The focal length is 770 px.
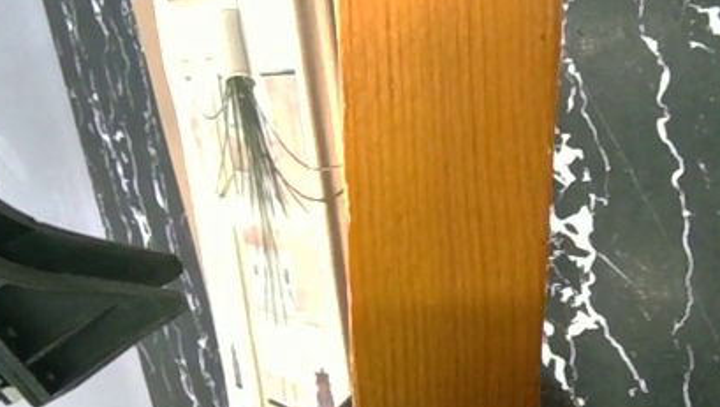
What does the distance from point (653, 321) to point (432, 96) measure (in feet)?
0.997

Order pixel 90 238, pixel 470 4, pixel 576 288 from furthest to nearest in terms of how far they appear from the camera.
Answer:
pixel 90 238, pixel 576 288, pixel 470 4

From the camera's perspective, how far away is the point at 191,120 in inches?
25.38

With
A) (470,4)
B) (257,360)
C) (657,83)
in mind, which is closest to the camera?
(470,4)

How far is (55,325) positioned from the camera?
0.405m

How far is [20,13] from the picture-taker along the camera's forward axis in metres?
0.841

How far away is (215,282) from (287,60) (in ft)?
0.764

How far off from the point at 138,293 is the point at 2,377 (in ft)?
0.241

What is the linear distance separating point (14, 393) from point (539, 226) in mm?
386

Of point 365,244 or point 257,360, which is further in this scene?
point 257,360

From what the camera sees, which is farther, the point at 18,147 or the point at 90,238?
the point at 18,147

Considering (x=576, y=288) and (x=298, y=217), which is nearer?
(x=576, y=288)

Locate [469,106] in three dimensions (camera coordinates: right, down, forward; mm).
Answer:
(11, -10, 76)

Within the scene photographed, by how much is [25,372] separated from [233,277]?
0.258 meters

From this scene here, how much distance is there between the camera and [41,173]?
83.7 cm

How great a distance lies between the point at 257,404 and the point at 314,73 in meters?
0.306

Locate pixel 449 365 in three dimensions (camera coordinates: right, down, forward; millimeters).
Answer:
(10, 18, 83)

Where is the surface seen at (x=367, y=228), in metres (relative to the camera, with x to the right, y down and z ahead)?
(0.001, 0.003, 0.081)

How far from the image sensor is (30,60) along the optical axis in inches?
33.14

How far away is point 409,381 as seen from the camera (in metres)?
0.084

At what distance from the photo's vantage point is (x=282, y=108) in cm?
54.1

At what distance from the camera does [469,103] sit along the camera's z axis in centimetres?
7.6

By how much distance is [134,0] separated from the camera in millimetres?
675
